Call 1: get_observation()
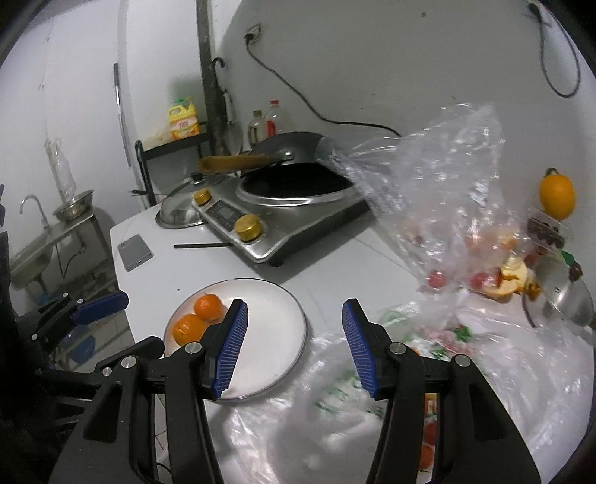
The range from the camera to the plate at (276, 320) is 27.8 cm.
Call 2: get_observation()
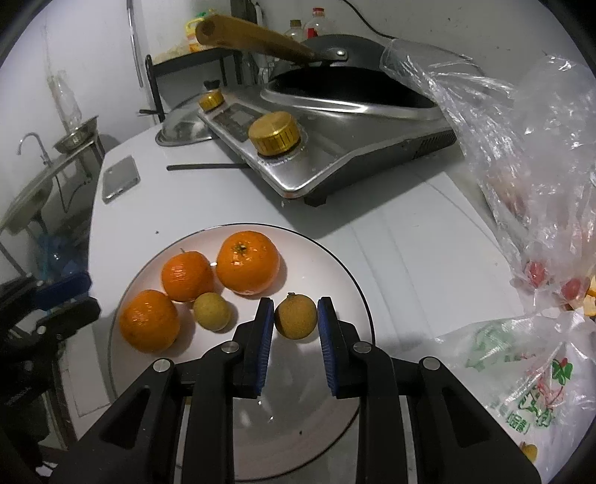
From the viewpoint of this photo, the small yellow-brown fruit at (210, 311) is 13.2 cm away.
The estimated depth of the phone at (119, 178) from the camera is 31.8 cm.
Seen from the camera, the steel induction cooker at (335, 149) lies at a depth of 16.1 cm.
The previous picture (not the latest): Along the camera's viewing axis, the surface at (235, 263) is 40.5 cm out.
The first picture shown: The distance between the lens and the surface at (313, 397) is 19.4 cm.
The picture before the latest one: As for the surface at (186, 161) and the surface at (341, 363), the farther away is the surface at (186, 161).
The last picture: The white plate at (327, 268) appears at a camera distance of 15.0 cm.
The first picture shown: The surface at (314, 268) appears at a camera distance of 37.5 cm.
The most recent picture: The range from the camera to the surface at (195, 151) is 35.5 cm.
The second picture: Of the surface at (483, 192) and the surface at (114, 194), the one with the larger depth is the surface at (114, 194).
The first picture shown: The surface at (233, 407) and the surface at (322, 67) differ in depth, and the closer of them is the surface at (233, 407).
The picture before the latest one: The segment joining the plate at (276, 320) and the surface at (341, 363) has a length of 9.9 cm.
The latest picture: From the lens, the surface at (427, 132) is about 19.1 cm away.
